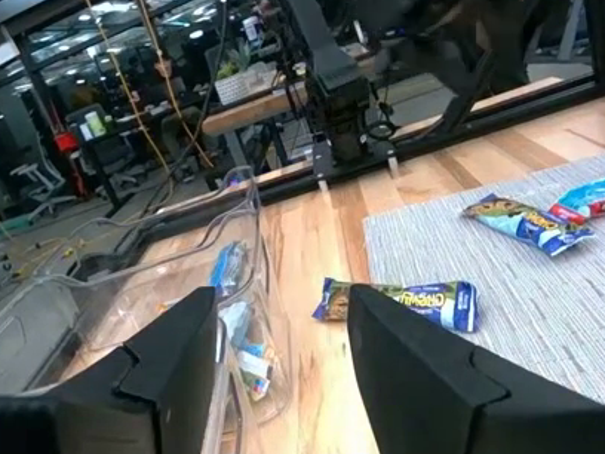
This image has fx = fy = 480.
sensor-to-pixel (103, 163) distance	4.10 meters
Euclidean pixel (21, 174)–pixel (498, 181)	4.88 meters
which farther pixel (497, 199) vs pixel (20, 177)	pixel (20, 177)
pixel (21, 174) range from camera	4.40 meters
